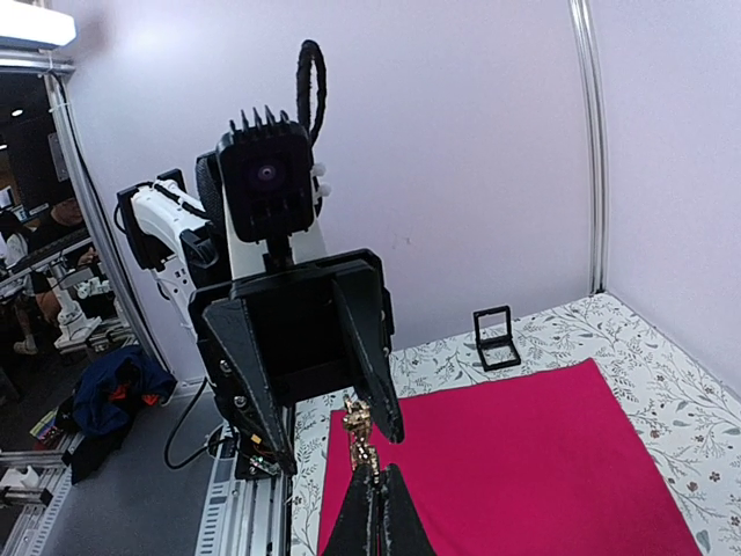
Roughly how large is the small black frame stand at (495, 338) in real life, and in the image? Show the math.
True span ≈ 10.9 cm
Endpoints: (489, 309), (501, 367)
Span in pixels = √((501 − 489)² + (367 − 309)²) = 59 px
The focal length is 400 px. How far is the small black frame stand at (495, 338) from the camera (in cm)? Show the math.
Depth = focal length × true span ÷ span in pixels = 400 × 10.9 ÷ 59 = 73.9 cm
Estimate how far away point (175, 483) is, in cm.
54.1
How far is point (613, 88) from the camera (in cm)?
60.9
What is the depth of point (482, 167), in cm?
71.1
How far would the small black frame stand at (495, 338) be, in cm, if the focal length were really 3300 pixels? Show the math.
Depth = focal length × true span ÷ span in pixels = 3300 × 10.9 ÷ 59 = 609.7 cm
